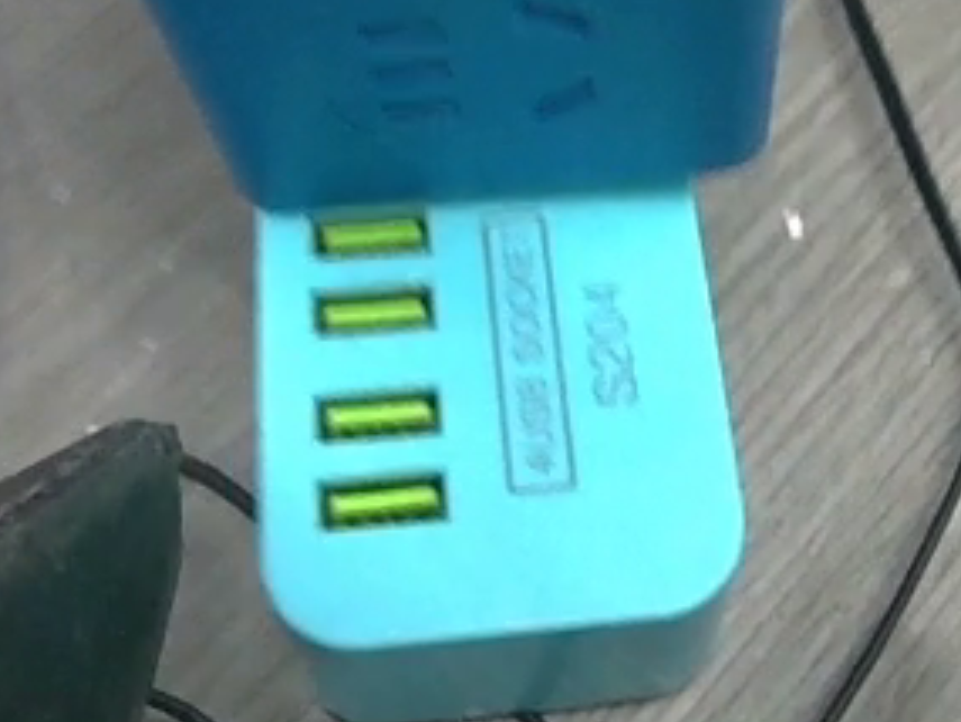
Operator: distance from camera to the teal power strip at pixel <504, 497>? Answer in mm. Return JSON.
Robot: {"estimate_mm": 147}
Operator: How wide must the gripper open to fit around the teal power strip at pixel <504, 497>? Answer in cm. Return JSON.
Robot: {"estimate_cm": 4.8}
